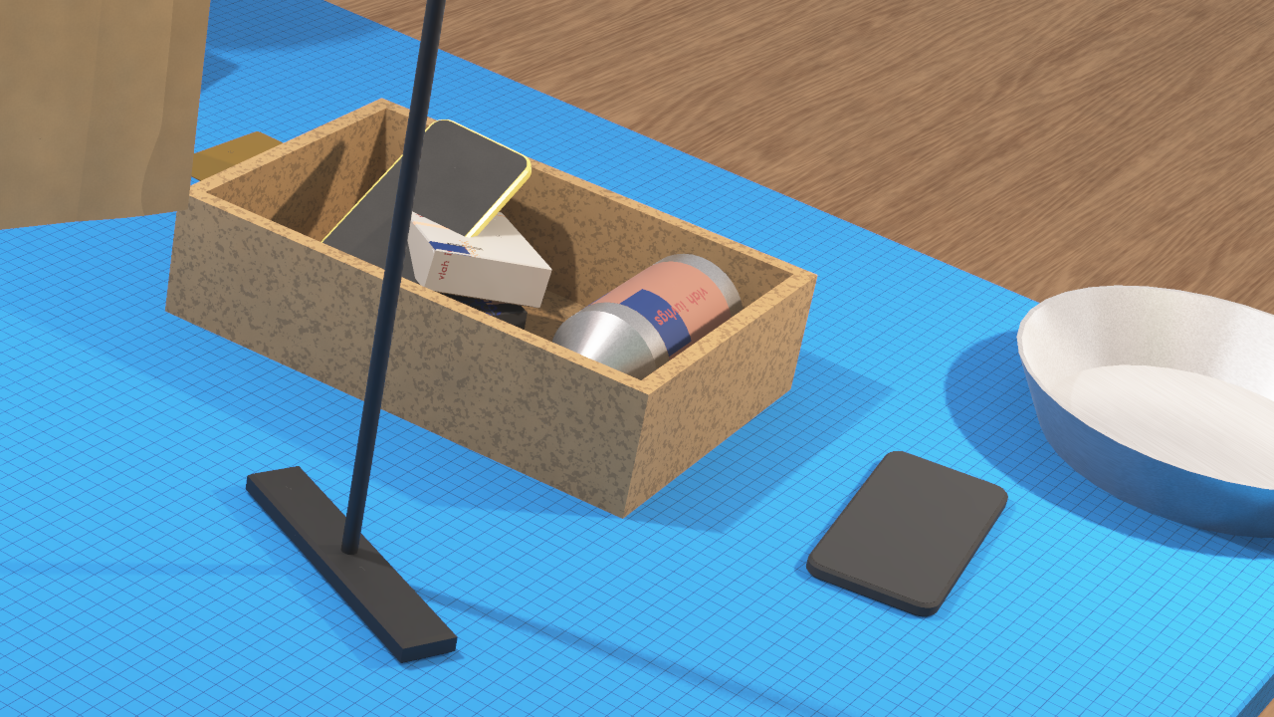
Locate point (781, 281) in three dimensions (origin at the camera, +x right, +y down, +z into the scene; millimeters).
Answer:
(82, -44, 1610)

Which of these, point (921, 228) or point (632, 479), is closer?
point (632, 479)

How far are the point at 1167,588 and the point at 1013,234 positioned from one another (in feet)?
6.609

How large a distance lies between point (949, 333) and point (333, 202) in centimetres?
38.5

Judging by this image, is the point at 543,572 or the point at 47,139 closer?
the point at 47,139

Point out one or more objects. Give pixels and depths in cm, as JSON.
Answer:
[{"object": "phone", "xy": [908, 533], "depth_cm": 150.5}]

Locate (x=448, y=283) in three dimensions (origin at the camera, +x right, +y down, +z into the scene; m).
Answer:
(-0.104, -0.042, 1.568)

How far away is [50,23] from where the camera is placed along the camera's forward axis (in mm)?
1138

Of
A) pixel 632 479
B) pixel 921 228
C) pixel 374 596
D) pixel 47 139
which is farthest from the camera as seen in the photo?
pixel 921 228

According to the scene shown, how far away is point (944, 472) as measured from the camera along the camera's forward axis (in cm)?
157.1

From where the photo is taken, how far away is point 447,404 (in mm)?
1513

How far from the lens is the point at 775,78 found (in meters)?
3.823

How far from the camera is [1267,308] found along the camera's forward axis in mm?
3451

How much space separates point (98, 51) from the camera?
3.793 ft

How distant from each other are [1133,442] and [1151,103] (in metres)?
2.421

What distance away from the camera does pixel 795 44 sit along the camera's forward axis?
3.949 metres

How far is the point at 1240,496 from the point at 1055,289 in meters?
1.849

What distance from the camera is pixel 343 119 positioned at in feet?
5.510
